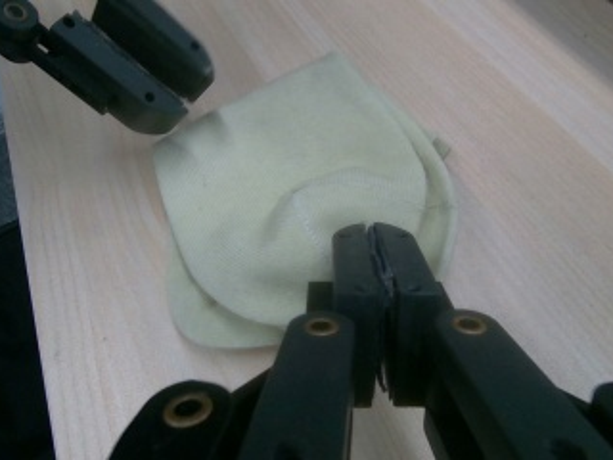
Find the real distance, not the image one, between point (x=364, y=361) and point (x=158, y=158). [inches] Round it.
Answer: 5in.
Camera distance of point (x=163, y=20)? [inches] Round it.
Answer: 5in.
checking depth order, point (x=554, y=83) or point (x=364, y=361) nearer the camera?
Answer: Point (x=364, y=361).
Estimate the distance that separates point (x=554, y=83) and point (x=163, y=20). [inches] Round it.
Answer: 6in.
Using depth, how far is point (x=544, y=135) from point (x=192, y=131)? [inches] Round it.
Answer: 5in.
Point (x=186, y=211) closer than 3in to the lens?
Answer: No.
Please report the distance between the lens and point (x=192, y=131). [inches] Round it.
Answer: 6in.
